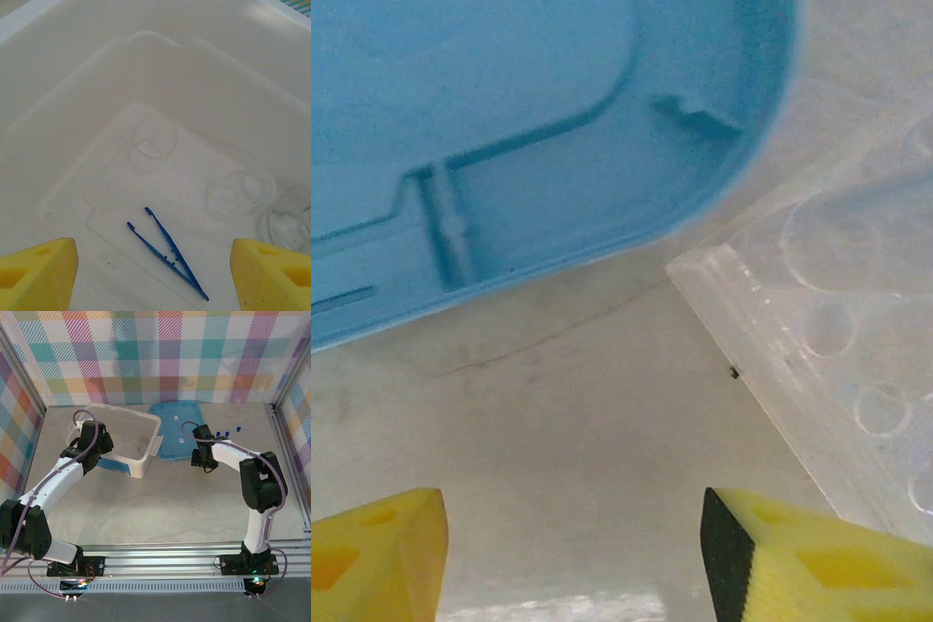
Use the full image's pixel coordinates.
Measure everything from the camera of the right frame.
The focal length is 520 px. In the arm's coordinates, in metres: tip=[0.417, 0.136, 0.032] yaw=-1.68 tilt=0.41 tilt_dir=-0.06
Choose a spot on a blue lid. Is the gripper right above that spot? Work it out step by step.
Blue lid: at (414, 134)
Going straight down, the gripper lands at: (576, 483)
Offset right in the picture: about -0.029 m
Offset up in the picture: about 0.070 m
Picture right, in the arm's axes = (cos(yaw), sin(yaw)) = (cos(-1.68), sin(-1.68)) = (-0.109, -0.994)
Picture up, in the arm's axes = (-sin(yaw), cos(yaw)) = (0.994, -0.109)
Move = offset right * picture right + offset up * picture up = -0.029 * (-0.109, -0.994) + 0.070 * (0.994, -0.109) = (0.073, 0.021) m
Goal = tip + move = (0.417, 0.136) + (0.073, 0.021) = (0.490, 0.157) m
Length of the move = sqrt(0.073^2 + 0.021^2) = 0.076 m
Lined up (within 0.02 m)? 0.076 >= 0.02, so no
